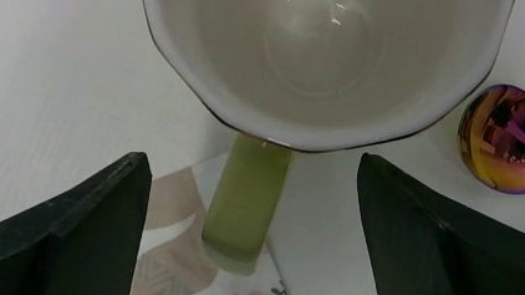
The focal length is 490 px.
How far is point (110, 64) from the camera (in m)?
0.23
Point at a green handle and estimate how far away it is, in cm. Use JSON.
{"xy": [245, 199], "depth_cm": 11.6}
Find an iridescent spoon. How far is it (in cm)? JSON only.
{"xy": [511, 140], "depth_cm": 17.9}
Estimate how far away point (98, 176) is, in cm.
12.4
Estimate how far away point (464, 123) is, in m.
0.18
